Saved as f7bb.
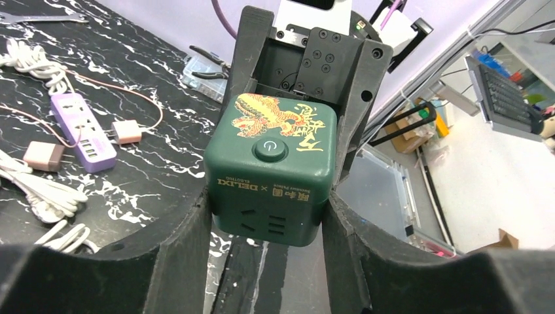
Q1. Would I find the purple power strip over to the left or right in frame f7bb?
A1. left

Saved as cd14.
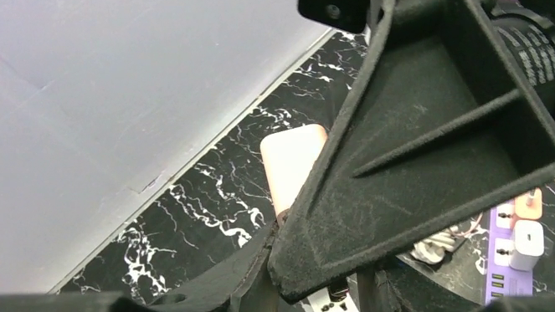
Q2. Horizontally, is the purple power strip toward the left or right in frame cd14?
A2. right

